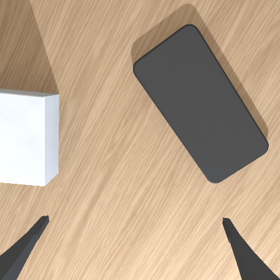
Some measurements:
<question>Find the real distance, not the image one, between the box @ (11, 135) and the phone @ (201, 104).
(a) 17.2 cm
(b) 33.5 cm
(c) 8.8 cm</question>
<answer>a</answer>
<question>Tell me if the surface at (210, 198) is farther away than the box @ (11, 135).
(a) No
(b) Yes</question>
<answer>b</answer>
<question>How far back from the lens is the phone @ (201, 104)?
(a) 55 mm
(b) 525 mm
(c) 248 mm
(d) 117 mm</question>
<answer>c</answer>
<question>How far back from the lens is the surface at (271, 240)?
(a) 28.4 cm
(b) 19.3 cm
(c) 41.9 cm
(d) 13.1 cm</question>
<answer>a</answer>
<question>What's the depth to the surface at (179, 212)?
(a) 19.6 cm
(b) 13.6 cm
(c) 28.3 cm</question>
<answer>c</answer>
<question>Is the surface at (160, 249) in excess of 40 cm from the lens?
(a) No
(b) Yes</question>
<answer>a</answer>
